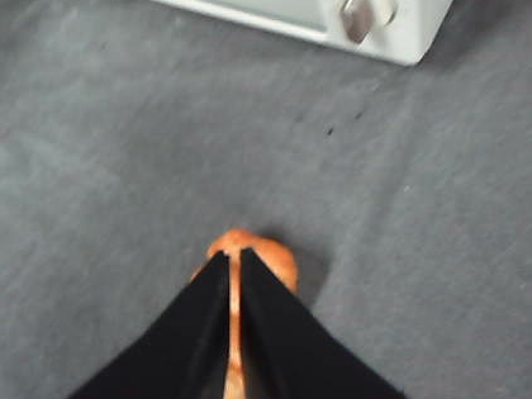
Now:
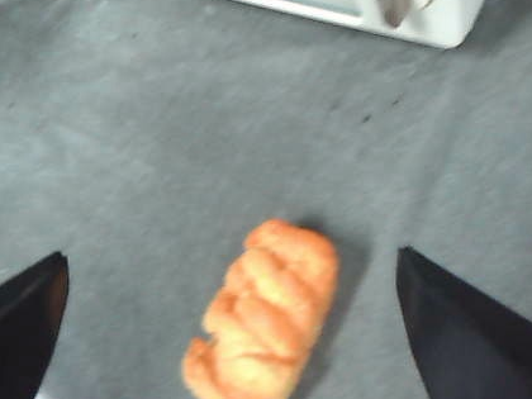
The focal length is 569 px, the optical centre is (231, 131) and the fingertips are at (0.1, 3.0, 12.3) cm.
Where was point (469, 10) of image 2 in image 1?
[428, 29]
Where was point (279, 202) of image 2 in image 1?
[242, 212]
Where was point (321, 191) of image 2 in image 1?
[283, 202]
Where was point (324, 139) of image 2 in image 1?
[289, 151]
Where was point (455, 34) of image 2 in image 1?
[414, 52]
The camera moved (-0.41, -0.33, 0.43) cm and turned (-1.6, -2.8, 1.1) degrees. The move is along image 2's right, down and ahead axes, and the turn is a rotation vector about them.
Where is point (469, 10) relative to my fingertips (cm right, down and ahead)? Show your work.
Match in image 1: (428, 29)
Lens distortion: small
Corrected for the turn = (428, 29) rotated by (1.6, 2.8, -1.1) degrees = (459, 6)
Disparity in x = 459 − 469 = -10 px
Pixels from centre = 459 − 231 = 228 px
Depth = (focal length × move right − pixels from centre × move ahead) ÷ disparity = (569 × (-0.41) − 228 × 0.43) ÷ (-10) = (-233.29 − 98.04) ÷ (-10) = -331.33 ÷ (-10) = 33.1 cm
Right of the camera ≈ 13.7 cm
Down from the camera ≈ -7.0 cm
Offset = (right, down, depth) − fingertips = (13.7, -7.0, 33.1) − (0.1, 3.0, 12.3) = (13.6, -10.0, 20.8) cm
Would closing now pinch that exact spot? no
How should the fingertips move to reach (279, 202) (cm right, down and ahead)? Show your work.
Match in image 1: (242, 212)
Lens distortion: small
Corrected for the turn = (242, 212) rotated by (1.6, 2.8, -1.1) degrees = (271, 196)
Disparity in x = 271 − 279 = -8 px, too small to triangulate
Depth ≈ 36.6 cm
Right of the camera = (x − centre x) × depth ÷ focal length = (279 − 231) × 36.6 ÷ 569 = 3.1 cm
Down from the camera = (y − centre y) × depth ÷ focal length = (202 − 131) × 36.6 ÷ 569 = 4.6 cm
Offset = (right, down, depth) − fingertips = (3.1, 4.6, 36.6) − (0.1, 3.0, 12.3) = (3.0, 1.6, 24.3) cm
Would closing now pinch that exact spot? no
